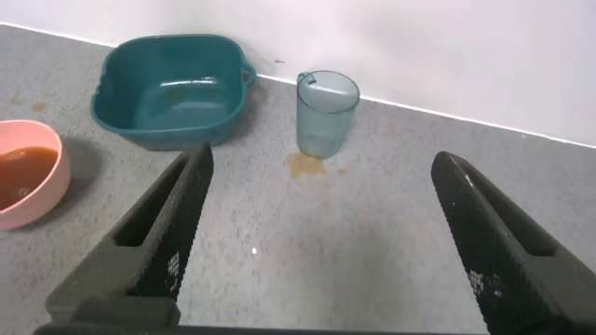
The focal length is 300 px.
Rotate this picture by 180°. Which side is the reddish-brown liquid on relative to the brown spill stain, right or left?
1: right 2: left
1
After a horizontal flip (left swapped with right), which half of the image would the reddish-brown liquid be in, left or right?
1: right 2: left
1
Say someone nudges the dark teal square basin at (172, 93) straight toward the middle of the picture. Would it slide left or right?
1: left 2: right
2
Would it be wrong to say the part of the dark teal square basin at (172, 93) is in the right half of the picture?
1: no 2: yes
2
